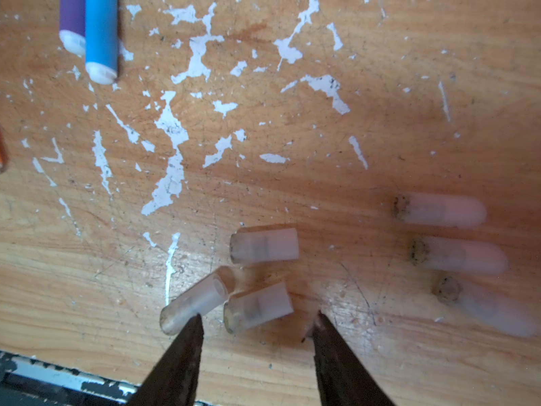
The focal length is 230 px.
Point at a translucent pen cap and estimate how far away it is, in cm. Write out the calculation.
Pixel: (262, 306)
Edges: (223, 318), (289, 297)
Size in pixels = sqrt((289 - 223)^2 + (318 - 297)^2) = 69 px
Physical size: about 3.9 cm
Depth = focal length * physical size / size in pixels = 230 * 3.9 / 69 = 13.0 cm
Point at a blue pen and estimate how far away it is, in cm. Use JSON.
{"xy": [107, 71], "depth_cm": 13.1}
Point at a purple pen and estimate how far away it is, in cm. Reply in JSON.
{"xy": [73, 32], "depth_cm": 12.9}
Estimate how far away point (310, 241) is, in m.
0.128
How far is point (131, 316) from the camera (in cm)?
13.7
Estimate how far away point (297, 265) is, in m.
0.128
